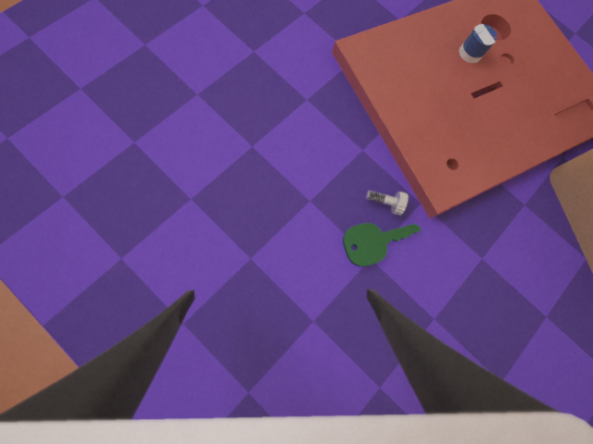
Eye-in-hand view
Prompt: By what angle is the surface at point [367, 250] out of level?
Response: Approximately 0°

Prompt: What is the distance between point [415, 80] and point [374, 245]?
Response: Approximately 5 in

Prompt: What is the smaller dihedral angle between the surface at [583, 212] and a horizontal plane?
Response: Approximately 90°

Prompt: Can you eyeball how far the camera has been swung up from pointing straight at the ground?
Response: Approximately 17°

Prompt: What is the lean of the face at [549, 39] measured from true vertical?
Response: Approximately 90°

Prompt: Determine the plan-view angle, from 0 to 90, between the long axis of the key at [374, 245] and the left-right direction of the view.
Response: Approximately 17°

